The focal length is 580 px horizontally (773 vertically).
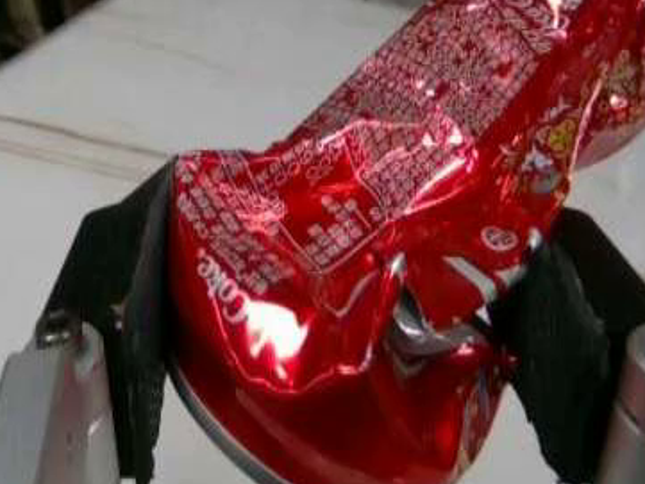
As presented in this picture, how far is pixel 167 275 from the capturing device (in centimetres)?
10.6

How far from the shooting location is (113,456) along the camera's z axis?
87mm

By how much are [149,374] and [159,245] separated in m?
0.019

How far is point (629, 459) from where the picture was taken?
3.58 inches

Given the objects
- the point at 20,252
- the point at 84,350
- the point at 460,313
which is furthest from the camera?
the point at 20,252

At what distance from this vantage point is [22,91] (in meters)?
0.519

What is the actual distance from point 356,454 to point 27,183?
16.44 inches

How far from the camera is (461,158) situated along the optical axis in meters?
0.101

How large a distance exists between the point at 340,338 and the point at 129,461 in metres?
0.036

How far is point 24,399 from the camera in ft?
0.229

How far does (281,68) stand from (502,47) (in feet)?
1.643

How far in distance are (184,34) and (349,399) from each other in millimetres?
586

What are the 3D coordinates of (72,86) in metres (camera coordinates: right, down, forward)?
(-0.243, -0.113, 0.534)

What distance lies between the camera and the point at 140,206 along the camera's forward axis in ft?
0.340

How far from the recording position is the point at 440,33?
0.112m

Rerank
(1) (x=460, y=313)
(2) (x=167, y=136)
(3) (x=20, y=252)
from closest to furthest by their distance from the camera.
(1) (x=460, y=313), (3) (x=20, y=252), (2) (x=167, y=136)

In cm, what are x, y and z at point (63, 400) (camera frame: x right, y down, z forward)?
(-3.4, 1.6, 7.3)

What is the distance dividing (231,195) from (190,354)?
0.022 meters

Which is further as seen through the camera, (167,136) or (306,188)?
(167,136)

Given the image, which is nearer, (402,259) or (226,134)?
(402,259)

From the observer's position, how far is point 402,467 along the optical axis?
0.097 m

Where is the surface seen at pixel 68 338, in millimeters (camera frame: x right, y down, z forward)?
(-36, 10, 79)

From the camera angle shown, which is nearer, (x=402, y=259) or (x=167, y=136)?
(x=402, y=259)
